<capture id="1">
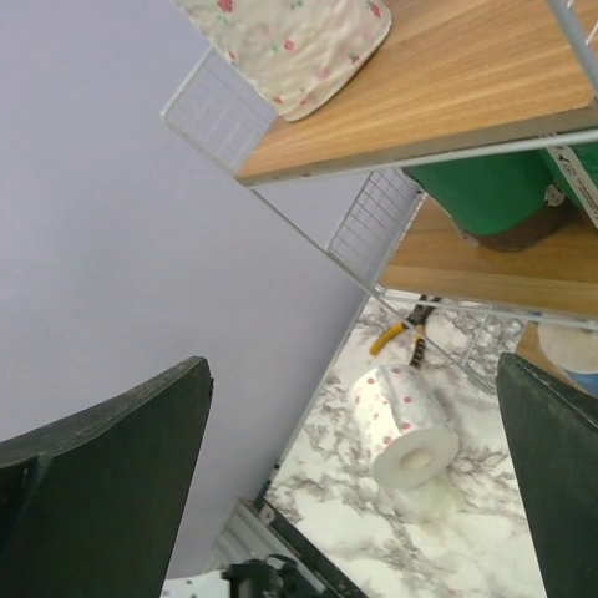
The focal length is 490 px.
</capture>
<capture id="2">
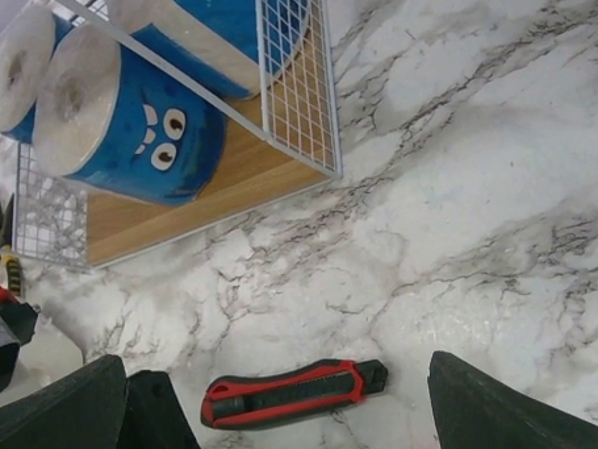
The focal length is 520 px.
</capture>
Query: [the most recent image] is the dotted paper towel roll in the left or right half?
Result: Left.
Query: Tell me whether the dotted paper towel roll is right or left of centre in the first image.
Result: Right.
